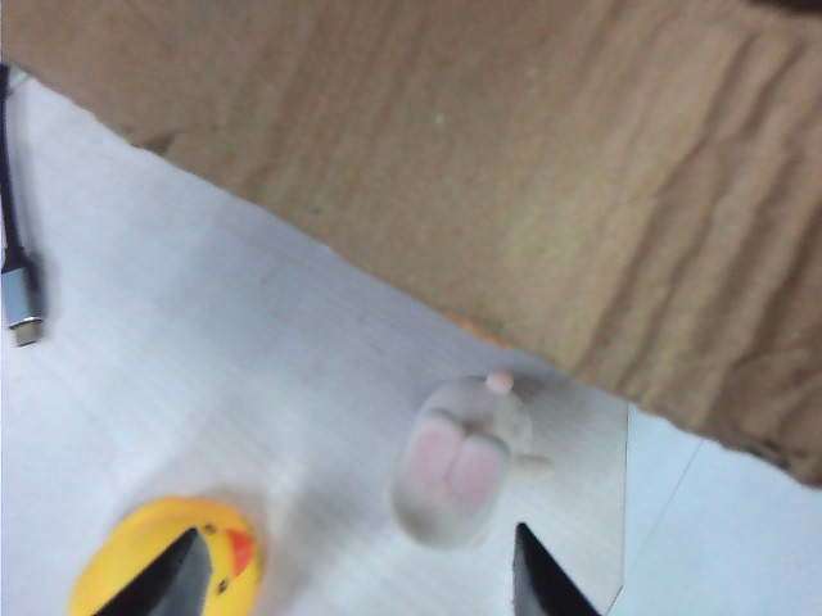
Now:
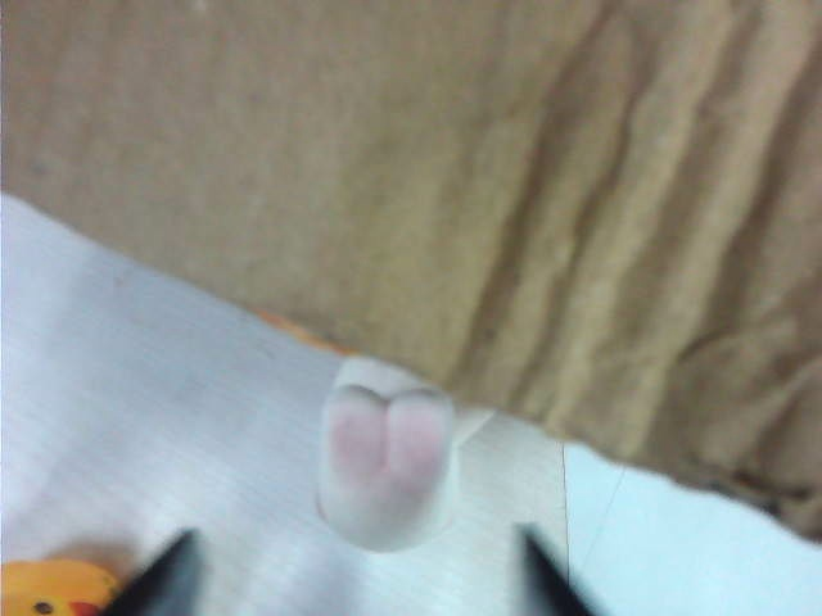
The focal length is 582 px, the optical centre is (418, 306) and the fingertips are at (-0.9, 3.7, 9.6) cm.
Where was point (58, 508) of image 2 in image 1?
[204, 459]
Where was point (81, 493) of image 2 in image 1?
[224, 449]
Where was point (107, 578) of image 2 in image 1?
[246, 520]
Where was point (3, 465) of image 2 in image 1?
[162, 419]
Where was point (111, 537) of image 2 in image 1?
[245, 487]
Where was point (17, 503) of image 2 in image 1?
[172, 451]
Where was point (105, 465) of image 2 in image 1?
[244, 428]
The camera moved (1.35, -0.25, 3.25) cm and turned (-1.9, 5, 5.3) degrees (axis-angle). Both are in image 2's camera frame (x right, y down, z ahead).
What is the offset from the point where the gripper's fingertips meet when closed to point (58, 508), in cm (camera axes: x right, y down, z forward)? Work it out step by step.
Match in image 1: (204, 459)
Lens distortion: small
With the camera's turn undone = (204, 459) rotated by (1.9, -5, -5.3) degrees = (161, 466)
Disparity in x = 161 - 58 = 103 px
Pixels from centre = 161 - 418 = -257 px
Depth = (focal length · move right - pixels from centre · move ahead) / disparity = (582 · 1.35 - (-257) · 3.25) / 103 = (785.7 - (-835.25)) / 103 = 1620.95 / 103 = 15.7 cm
Right of the camera = (x - centre x) · depth / focal length = (58 - 418) · 15.7 / 582 = -9.7 cm
Down from the camera = (y - centre y) · depth / focal length = (508 - 306) · 15.7 / 582 = 5.4 cm
From the fingertips = (right, down, depth) - fingertips = (-9.7, 5.4, 15.7) - (-0.9, 3.7, 9.6) = (-8.8, 1.7, 6.1) cm
Would the fingertips close on that exact spot? no
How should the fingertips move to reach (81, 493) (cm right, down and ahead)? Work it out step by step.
Match in image 1: (224, 449)
Lens distortion: small
With the camera's turn undone = (224, 449) rotated by (1.9, -5, -5.3) degrees = (181, 453)
Disparity in x = 181 - 81 = 100 px
Pixels from centre = 181 - 418 = -237 px
Depth = (focal length · move right - pixels from centre · move ahead) / disparity = (582 · 1.35 - (-237) · 3.25) / 100 = (785.7 - (-770.25)) / 100 = 1555.95 / 100 = 15.6 cm
Right of the camera = (x - centre x) · depth / focal length = (81 - 418) · 15.6 / 582 = -9.0 cm
Down from the camera = (y - centre y) · depth / focal length = (493 - 306) · 15.6 / 582 = 5.0 cm
From the fingertips = (right, down, depth) - fingertips = (-9.0, 5.0, 15.6) - (-0.9, 3.7, 9.6) = (-8.1, 1.3, 6.0) cm
Would the fingertips close on that exact spot? no
